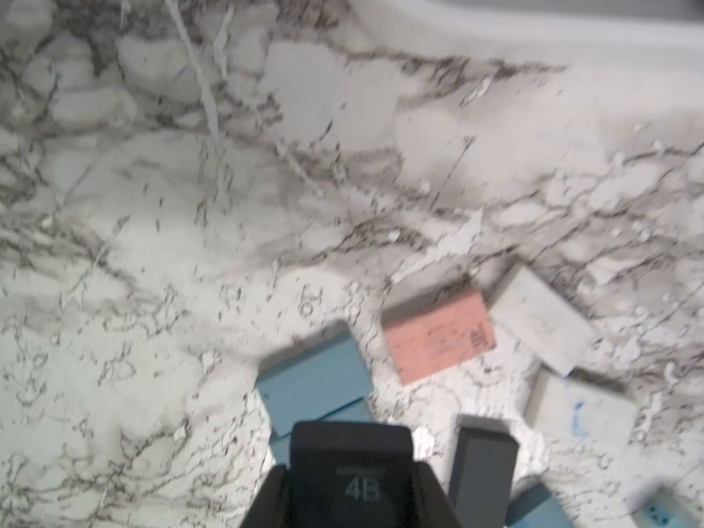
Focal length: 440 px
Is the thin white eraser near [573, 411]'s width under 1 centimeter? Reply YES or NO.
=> NO.
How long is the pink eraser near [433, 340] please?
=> 4.1 centimeters.
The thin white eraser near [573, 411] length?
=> 4.7 centimeters.
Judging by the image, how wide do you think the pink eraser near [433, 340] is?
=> 2.4 centimeters.
